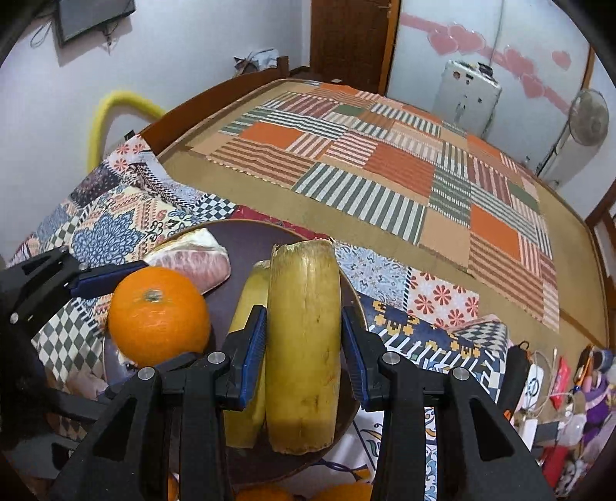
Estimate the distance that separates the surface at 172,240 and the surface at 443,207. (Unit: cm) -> 55.7 cm
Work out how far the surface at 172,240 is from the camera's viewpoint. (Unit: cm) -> 17.7 cm
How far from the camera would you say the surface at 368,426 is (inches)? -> 5.0 in
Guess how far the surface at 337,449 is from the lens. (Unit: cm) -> 11.9 cm
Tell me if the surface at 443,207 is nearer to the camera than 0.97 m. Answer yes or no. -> Yes
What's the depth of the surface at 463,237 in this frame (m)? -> 0.446 m
